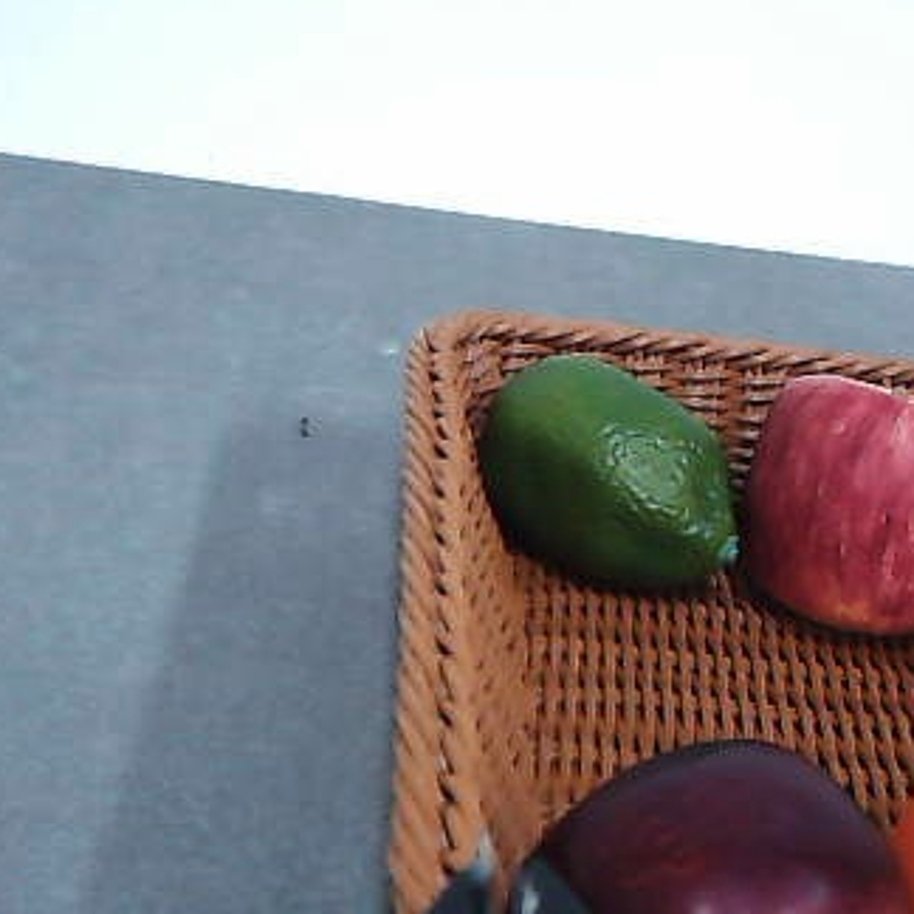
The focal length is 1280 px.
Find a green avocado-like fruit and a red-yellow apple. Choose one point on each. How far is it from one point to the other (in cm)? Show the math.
Green avocado-like fruit: pixel (607, 478), depth: about 35.1 cm
Red-yellow apple: pixel (878, 486), depth: about 33.6 cm
Offset across the image: about 7.0 cm
Depth offset = 35.1 - 33.6 = 1.5 cm
Distance = sqrt(offset across the image^2 + depth offset^2) = sqrt(7.0^2 + 1.5^2) = 7.2 cm
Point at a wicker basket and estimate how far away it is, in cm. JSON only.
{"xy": [540, 681], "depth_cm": 33.7}
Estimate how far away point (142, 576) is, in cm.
36.7
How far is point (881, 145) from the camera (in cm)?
70.0
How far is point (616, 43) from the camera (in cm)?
66.0
